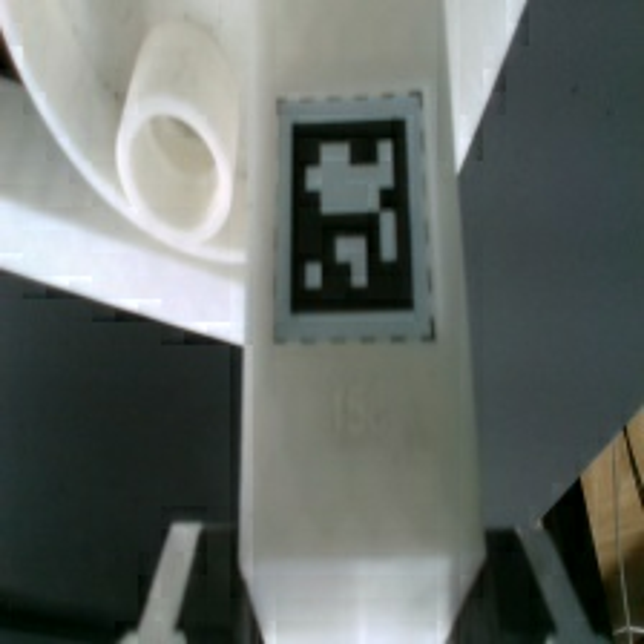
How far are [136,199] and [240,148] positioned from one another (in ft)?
0.12

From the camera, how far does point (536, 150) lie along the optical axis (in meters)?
0.17

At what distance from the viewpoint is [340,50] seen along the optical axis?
8.4 centimetres

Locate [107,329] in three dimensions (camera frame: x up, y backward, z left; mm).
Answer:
(-3, -215, 103)

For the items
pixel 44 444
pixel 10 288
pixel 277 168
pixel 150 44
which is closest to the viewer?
pixel 277 168

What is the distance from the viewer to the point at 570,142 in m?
0.16

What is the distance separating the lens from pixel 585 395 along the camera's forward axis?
0.24 metres

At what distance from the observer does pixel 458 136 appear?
0.13 meters

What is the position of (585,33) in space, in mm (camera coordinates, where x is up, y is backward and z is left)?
(51, -145, -83)

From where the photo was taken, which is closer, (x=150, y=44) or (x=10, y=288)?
(x=150, y=44)

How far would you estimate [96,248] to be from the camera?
0.15m

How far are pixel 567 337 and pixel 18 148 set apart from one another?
0.23 meters

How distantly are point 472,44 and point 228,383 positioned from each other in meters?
0.16

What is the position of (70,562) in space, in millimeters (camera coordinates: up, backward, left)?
(-103, -341, 192)

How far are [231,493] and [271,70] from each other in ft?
0.75

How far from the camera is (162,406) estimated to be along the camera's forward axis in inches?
9.62

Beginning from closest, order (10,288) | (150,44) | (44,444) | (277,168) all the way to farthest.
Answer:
(277,168) → (150,44) → (10,288) → (44,444)

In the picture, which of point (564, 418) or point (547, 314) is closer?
point (547, 314)

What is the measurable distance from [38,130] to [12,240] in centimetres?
2.2

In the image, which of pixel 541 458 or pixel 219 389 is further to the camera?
pixel 541 458

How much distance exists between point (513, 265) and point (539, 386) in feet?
0.19

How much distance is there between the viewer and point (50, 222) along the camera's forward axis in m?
0.15

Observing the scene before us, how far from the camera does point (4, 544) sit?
0.33 metres
